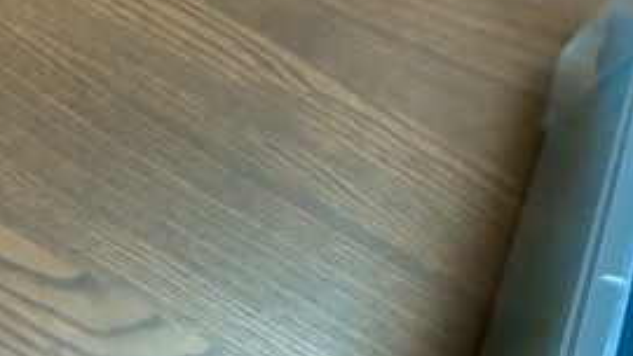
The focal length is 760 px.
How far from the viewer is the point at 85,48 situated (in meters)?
0.384

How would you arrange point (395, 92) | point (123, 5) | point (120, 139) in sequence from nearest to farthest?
point (120, 139), point (123, 5), point (395, 92)

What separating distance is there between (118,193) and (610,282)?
220 millimetres

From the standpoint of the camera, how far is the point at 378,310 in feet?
1.259

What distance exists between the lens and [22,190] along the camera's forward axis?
350mm

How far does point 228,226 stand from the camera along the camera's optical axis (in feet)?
1.230

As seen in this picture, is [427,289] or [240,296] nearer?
[240,296]

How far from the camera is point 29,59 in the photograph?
1.222 ft

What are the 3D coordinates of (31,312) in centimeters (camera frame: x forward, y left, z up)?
(33.3, 12.8, -6.0)

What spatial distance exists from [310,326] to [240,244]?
0.052 meters

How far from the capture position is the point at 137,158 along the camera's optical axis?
372 millimetres

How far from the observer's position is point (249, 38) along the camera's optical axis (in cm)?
41.4

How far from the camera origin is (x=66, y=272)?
1.125 feet

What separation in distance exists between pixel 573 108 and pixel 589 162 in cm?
7.2

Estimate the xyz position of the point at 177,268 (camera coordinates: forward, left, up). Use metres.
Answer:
(0.360, 0.067, -0.043)

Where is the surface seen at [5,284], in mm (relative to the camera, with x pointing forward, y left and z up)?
(333, 140, -48)

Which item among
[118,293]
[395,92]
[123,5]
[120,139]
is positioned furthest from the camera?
[395,92]

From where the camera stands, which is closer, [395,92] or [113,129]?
[113,129]

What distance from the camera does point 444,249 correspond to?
15.99 inches

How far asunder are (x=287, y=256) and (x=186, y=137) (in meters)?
0.079

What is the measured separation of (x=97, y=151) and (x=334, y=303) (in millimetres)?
138

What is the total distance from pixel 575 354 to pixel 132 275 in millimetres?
196
